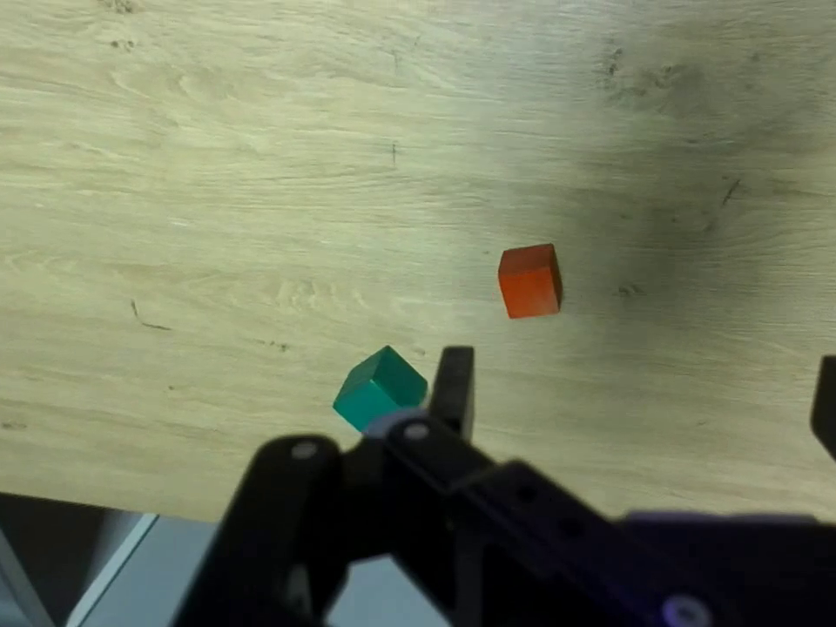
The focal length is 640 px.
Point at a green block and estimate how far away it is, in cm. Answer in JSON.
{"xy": [380, 386], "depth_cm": 53.2}
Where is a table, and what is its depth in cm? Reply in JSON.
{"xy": [255, 174], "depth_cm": 48.2}
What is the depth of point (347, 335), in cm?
55.5
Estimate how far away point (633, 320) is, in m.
0.518
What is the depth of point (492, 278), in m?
0.510
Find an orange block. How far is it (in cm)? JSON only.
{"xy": [530, 284], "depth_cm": 47.2}
